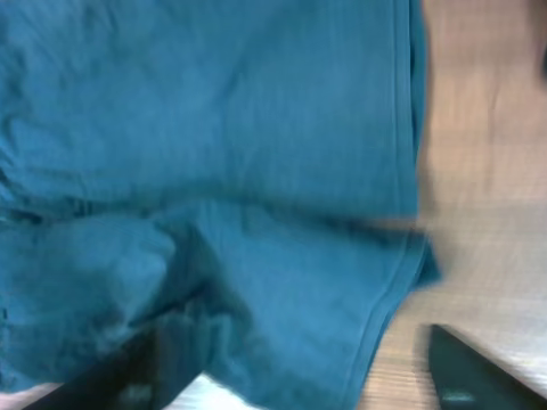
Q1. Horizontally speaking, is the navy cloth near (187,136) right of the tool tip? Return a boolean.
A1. false

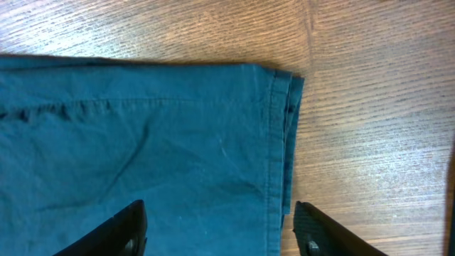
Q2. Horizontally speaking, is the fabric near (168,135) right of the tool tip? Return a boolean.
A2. false

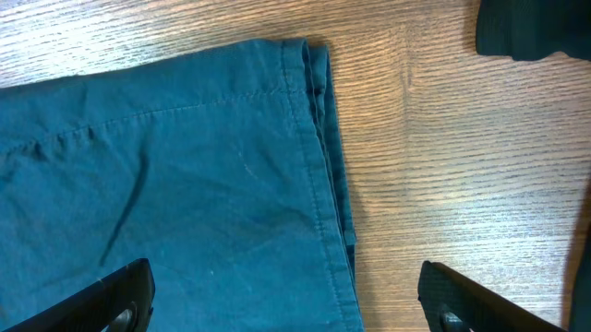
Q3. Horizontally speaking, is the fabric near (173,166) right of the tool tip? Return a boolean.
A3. false

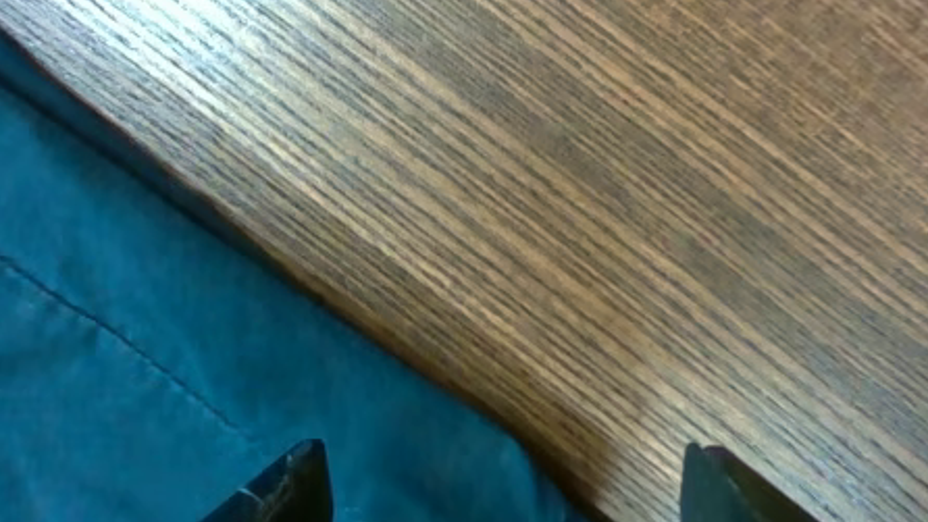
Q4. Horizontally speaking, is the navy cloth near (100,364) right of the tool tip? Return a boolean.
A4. false

